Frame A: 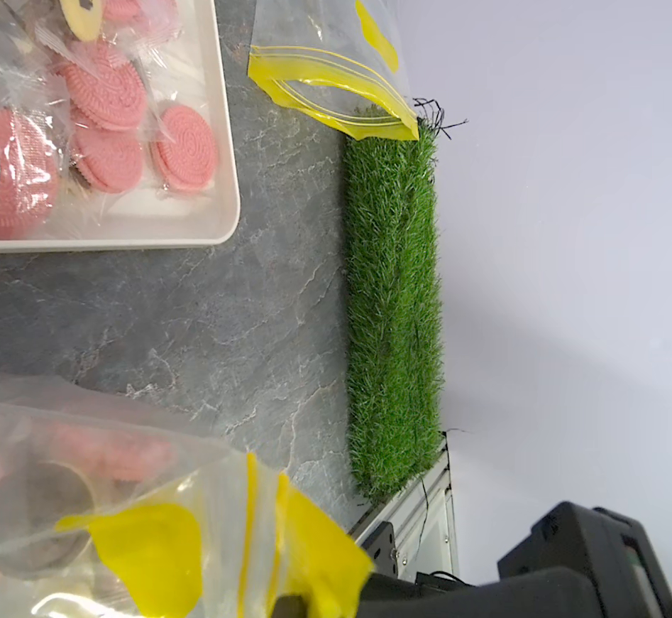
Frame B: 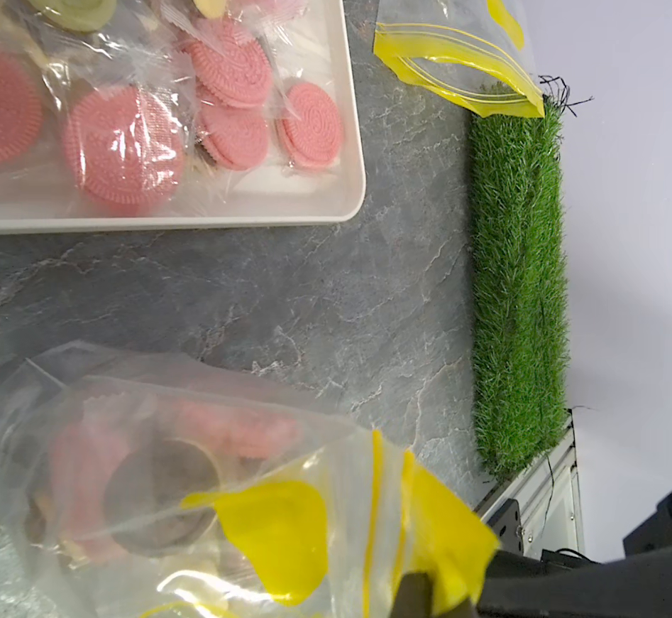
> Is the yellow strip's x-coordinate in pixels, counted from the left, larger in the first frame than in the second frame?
no
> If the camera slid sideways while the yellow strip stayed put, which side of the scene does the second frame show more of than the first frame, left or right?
left
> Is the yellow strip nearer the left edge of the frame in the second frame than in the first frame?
no
